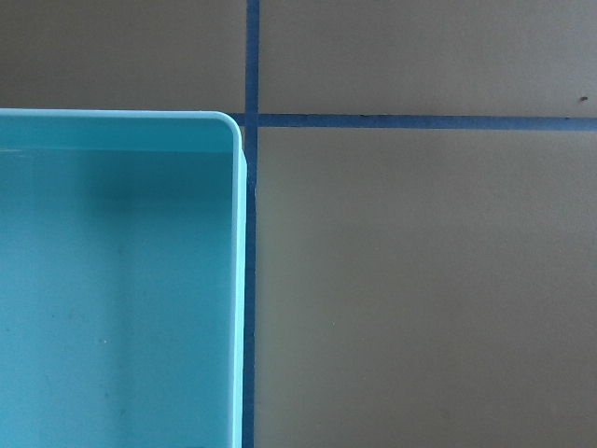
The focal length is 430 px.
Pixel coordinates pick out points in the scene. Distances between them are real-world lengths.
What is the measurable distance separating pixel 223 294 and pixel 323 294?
81mm

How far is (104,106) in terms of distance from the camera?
0.344 m

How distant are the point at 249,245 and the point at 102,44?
7.79 inches

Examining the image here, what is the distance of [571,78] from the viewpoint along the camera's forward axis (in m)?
0.345

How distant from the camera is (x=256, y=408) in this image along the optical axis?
1.158 ft

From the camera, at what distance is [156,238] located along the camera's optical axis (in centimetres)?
34.5

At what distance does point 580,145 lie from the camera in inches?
13.67

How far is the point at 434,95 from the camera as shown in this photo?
0.345 m

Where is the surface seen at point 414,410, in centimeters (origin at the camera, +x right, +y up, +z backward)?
(9.4, -15.4, -35.4)

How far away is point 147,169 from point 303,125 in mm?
129

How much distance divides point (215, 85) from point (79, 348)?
0.238 meters

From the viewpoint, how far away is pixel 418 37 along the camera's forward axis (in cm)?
34.4

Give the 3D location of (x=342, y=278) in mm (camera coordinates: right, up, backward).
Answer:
(35, -45, -350)

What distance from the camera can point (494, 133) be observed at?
34.7 centimetres

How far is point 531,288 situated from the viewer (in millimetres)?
352

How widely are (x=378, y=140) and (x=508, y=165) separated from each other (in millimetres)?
107

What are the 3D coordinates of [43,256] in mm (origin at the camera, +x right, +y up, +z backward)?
(-205, -27, -344)

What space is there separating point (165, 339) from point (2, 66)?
0.832 ft
